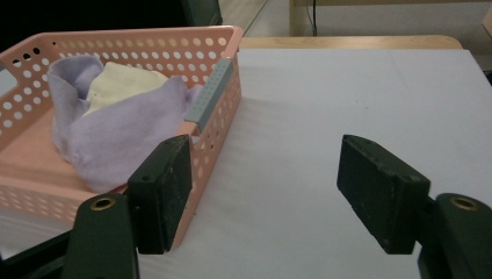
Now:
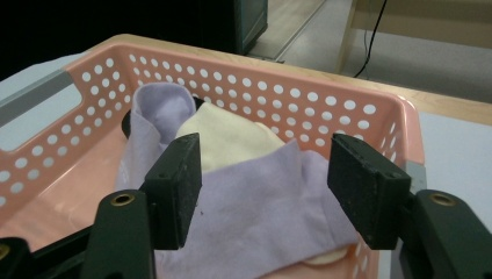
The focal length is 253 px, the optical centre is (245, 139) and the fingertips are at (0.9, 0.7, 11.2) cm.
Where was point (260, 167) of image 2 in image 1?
[149, 97]
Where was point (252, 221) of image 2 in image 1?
[146, 133]
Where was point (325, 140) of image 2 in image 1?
[208, 75]
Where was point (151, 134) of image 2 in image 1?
[66, 88]
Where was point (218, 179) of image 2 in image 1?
[117, 109]
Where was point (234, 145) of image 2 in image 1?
[132, 87]
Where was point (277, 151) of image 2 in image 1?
[164, 85]
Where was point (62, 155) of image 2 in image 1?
[8, 126]
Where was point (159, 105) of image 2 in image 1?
[79, 73]
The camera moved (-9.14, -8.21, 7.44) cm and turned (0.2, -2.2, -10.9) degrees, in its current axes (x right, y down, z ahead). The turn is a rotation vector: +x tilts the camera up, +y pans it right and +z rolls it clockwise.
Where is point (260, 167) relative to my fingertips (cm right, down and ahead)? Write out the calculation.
Same point in image 1: (149, 97)
Lens distortion: small
Without the rotation = (149, 97) rotated by (-0.2, 2.2, 10.9) degrees = (169, 82)
Parallax in x = 169 - 260 = -91 px
Pixels from centre = 169 - 245 = -76 px
Depth = (focal length * move right - pixels from centre * move ahead) / parallax = (253 * (-9.14) - (-76) * 7.44) / (-91) = (-2312.42 - (-565.44)) / (-91) = -1746.98 / (-91) = 19.2 cm
Right of the camera = (x - centre x) * depth / focal length = (260 - 245) * 19.2 / 253 = 1.1 cm
Down from the camera = (y - centre y) * depth / focal length = (167 - 139) * 19.2 / 253 = 2.1 cm
Offset = (right, down, depth) - fingertips = (1.1, 2.1, 19.2) - (0.9, 0.7, 11.2) = (0.2, 1.4, 8.0) cm
Between the fingers? no
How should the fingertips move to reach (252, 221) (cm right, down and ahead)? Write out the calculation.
Same point in image 1: (146, 133)
Lens distortion: small
Without the rotation = (146, 133) rotated by (-0.2, 2.2, 10.9) degrees = (160, 117)
Parallax in y = 117 - 221 = -104 px
Pixels from centre = 117 - 139 = -22 px
Depth = (focal length * move down - pixels from centre * move ahead) / parallax = (253 * (-8.21) - (-22) * 7.44) / (-104) = (-2077.13 - (-163.68)) / (-104) = -1913.45 / (-104) = 18.4 cm
Right of the camera = (x - centre x) * depth / focal length = (252 - 245) * 18.4 / 253 = 0.5 cm
Down from the camera = (y - centre y) * depth / focal length = (221 - 139) * 18.4 / 253 = 6.0 cm
Offset = (right, down, depth) - fingertips = (0.5, 6.0, 18.4) - (0.9, 0.7, 11.2) = (-0.4, 5.3, 7.2) cm
Between the fingers? no
